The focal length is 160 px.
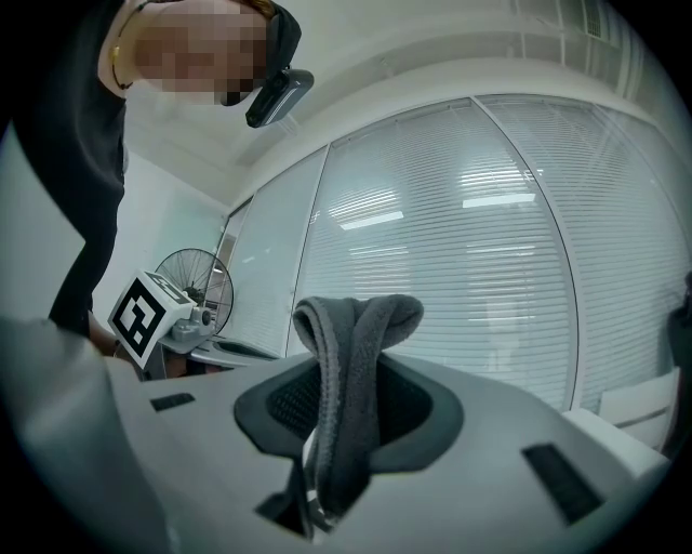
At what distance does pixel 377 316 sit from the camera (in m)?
0.09

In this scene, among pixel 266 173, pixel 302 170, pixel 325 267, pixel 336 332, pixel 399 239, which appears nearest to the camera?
pixel 336 332

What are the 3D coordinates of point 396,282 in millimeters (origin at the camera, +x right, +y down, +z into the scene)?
(153, 33, 539)

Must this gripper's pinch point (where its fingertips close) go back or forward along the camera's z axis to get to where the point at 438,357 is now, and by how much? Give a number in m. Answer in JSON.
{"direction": "forward", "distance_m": 0.305}

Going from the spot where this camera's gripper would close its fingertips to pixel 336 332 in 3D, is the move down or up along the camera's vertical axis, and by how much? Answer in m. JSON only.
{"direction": "up", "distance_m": 0.021}

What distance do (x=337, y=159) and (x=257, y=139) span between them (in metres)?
1.94

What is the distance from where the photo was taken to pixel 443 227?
1.644 ft

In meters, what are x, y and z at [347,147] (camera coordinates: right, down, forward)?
(-0.021, -0.830, 0.926)

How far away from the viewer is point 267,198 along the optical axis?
1304mm

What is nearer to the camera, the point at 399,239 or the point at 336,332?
the point at 336,332

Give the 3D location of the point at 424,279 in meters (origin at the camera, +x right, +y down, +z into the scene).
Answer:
(0.234, 0.021, 0.494)

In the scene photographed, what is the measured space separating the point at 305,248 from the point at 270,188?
100.5 centimetres

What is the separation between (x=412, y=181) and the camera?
0.61 m

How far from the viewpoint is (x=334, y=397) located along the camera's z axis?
66 millimetres

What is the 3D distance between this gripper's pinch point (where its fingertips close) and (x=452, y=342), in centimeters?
44.5

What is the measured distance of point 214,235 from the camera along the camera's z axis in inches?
75.39

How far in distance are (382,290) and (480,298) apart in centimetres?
30.9

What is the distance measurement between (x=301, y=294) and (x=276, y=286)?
8.55 inches

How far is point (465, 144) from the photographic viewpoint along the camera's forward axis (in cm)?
52.1

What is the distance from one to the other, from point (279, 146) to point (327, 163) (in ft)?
4.59

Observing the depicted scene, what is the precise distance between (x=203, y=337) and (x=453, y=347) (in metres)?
0.54

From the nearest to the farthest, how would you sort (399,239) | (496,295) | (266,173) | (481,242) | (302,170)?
(496,295) < (481,242) < (399,239) < (302,170) < (266,173)

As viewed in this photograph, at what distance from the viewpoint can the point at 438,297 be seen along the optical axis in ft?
1.50

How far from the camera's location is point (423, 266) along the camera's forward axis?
0.51 m

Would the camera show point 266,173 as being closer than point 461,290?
No

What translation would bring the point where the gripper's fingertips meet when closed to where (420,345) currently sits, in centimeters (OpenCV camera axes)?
(21.6, 16.6, 34.2)
